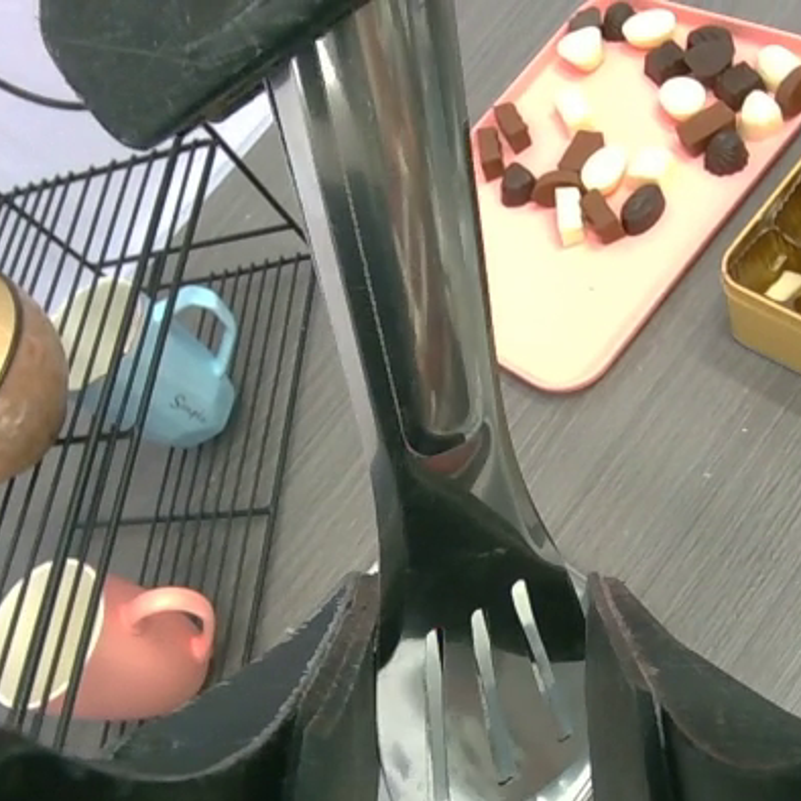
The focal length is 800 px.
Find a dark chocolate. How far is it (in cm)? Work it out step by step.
Location: (645, 204)
Endpoints: (625, 227), (660, 191)
Size in the image = sqrt((660 - 625)^2 + (227 - 191)^2) = 50 px
Real size: about 3.3 cm
Distance = focal length * real size / size in the image = 800 * 3.3 / 50 = 52.8 cm
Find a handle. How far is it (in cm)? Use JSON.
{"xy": [169, 598], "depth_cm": 42.0}
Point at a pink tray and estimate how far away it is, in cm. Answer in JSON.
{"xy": [572, 305], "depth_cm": 52.8}
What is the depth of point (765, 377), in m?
0.468
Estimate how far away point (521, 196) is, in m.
0.572
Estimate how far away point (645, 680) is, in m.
0.094
